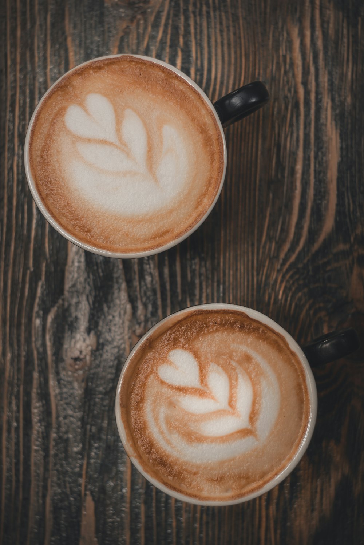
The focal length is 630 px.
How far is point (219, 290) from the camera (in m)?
0.332
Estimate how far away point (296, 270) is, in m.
0.333
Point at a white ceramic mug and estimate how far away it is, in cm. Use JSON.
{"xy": [222, 116], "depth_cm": 29.5}
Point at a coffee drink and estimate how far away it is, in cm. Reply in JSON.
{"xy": [125, 155], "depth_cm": 29.5}
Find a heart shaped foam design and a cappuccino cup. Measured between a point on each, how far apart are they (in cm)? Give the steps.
Heart shaped foam design: at (123, 158), depth ≈ 29.5 cm
Cappuccino cup: at (220, 402), depth ≈ 29.1 cm
Difference in the image plane ≈ 12.1 cm
Depth difference = 29.5 - 29.1 = 0.4 cm
Total distance = sqrt(difference in the image plane^2 + depth difference^2) = sqrt(12.1^2 + 0.4^2) = 12.1 cm
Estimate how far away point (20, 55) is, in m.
0.334
